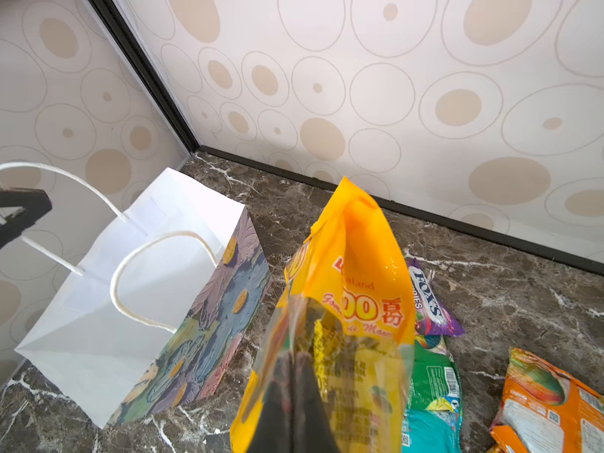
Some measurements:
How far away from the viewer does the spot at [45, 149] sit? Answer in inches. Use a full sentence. Relative to the camera, the spot at [45, 149] sits at a depth of 19.0 in.
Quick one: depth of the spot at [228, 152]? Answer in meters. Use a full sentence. The camera is separated from the spot at [228, 152] by 0.741 m.
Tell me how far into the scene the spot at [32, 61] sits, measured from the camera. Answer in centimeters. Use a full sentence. Along the camera's viewing axis, the spot at [32, 61] is 43.4 cm out.
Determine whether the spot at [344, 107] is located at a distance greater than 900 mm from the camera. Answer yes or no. No
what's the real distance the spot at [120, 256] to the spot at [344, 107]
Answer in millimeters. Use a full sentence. A straight line from the spot at [120, 256] to the spot at [344, 107] would be 405 mm long.
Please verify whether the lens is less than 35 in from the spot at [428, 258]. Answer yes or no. Yes
